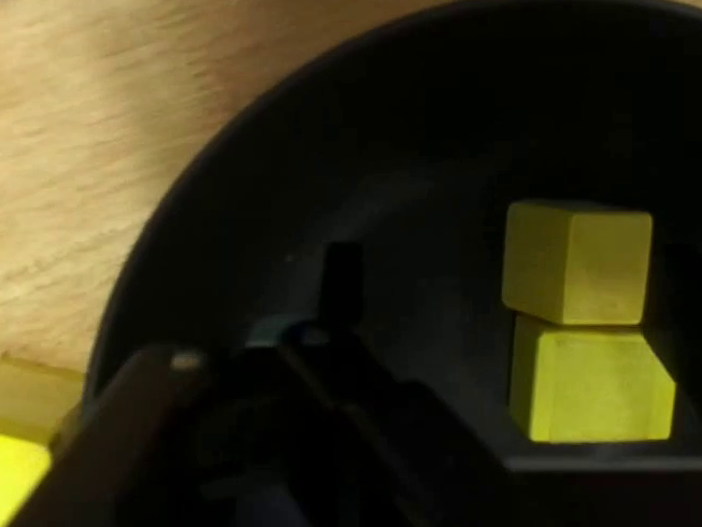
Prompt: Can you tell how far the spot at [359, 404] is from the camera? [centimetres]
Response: In this image, the depth of the spot at [359, 404] is roughly 9.8 centimetres.

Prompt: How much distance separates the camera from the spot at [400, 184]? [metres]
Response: The spot at [400, 184] is at a depth of 0.201 metres.

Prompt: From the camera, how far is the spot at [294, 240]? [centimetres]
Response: The estimated depth of the spot at [294, 240] from the camera is 19.6 centimetres.

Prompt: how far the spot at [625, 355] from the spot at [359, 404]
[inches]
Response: The vector from the spot at [625, 355] to the spot at [359, 404] has a length of 4.0 inches.

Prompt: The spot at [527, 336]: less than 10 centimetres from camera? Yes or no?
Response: No

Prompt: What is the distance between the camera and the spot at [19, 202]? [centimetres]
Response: The distance between the lens and the spot at [19, 202] is 19.8 centimetres.

